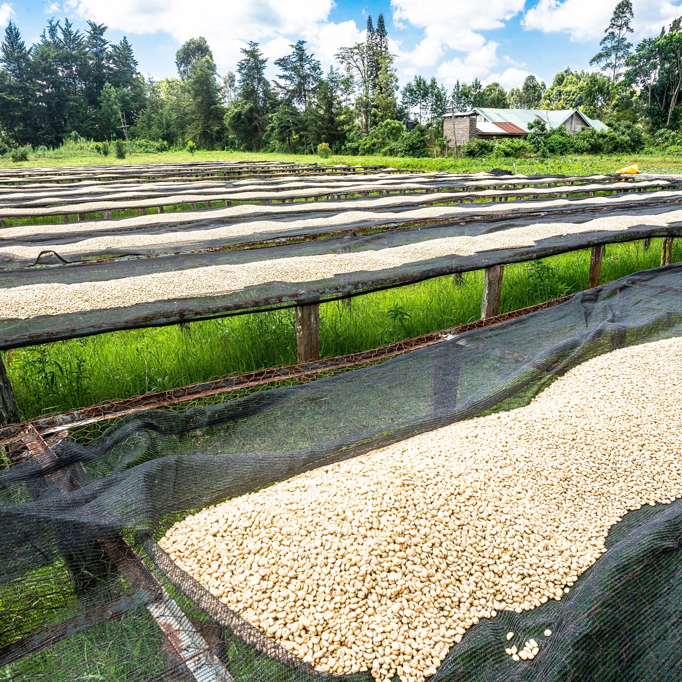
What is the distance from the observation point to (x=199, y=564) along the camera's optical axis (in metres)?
1.42

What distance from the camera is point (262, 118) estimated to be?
3650cm

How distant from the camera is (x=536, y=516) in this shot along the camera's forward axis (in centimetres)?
156

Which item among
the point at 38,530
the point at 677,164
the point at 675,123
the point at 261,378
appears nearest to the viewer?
the point at 38,530

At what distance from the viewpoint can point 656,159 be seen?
21.1 meters

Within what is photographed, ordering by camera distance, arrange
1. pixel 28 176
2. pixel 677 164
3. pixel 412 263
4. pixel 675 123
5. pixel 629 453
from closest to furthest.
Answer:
pixel 629 453 < pixel 412 263 < pixel 28 176 < pixel 677 164 < pixel 675 123

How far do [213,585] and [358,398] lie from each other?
108 cm

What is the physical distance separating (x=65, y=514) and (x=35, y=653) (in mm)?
354

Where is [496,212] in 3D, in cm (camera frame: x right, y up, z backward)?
(192, 158, -614)

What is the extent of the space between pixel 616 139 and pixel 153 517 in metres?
28.1

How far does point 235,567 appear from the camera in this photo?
1.39 meters

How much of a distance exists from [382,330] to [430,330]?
433 mm

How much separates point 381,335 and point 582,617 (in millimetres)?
2506

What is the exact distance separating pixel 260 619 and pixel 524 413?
1.36 meters

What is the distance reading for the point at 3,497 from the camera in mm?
1596

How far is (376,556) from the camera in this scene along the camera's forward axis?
4.47ft

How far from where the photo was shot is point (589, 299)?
340cm

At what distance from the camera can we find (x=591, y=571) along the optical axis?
53.9 inches

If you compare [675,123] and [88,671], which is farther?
[675,123]

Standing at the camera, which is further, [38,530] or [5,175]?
[5,175]

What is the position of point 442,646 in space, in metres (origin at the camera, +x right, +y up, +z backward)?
(0.25, -0.74, -1.20)

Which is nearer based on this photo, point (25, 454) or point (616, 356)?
point (25, 454)

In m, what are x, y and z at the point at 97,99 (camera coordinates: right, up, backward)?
(-19.82, 19.59, -40.47)
